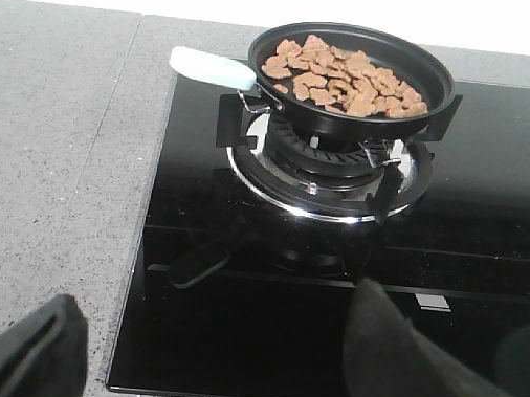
Question: Excluding the object nearer the right edge of the view, which one remains, the meat at <340, 80> or the pale handle at <199, 65>?
Answer: The pale handle.

Question: In a mirrored copy of the camera image, which side of the meat at <340, 80> would the pale handle at <199, 65> appear on: right or left?
Answer: Right.

Question: Suppose someone pokes the black frying pan at <413, 64> so it slides left in the picture; does it go away from the centre or toward the centre of the frame?
Answer: Toward the centre.

